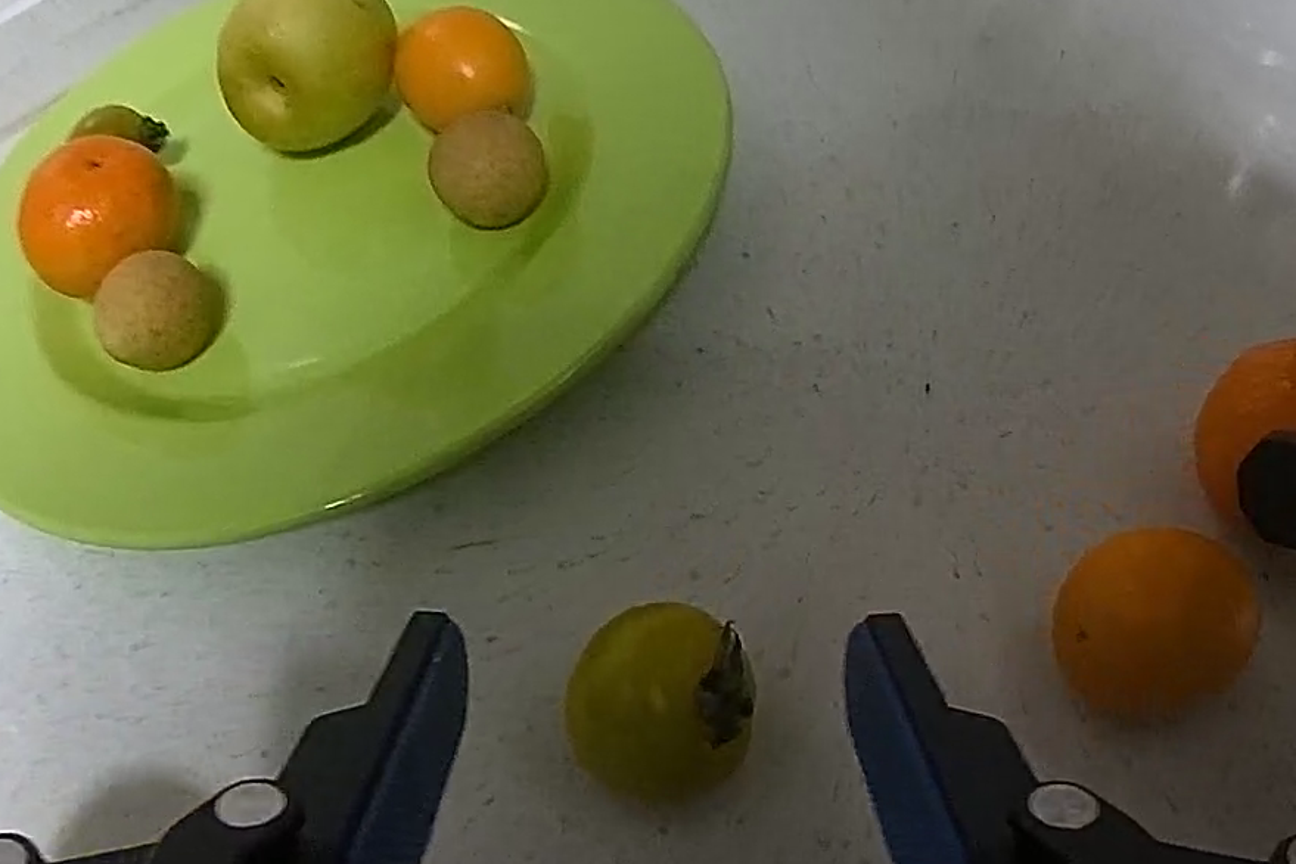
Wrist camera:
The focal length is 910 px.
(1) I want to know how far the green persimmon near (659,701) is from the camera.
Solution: Its depth is about 11.8 cm.
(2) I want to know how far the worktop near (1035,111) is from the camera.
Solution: Its depth is about 23.1 cm.
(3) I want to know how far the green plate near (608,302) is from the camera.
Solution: Its depth is about 17.0 cm.
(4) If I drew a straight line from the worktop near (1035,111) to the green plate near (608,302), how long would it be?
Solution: Looks like 14.6 cm.
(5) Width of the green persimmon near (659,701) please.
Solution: Just about 2.7 cm.
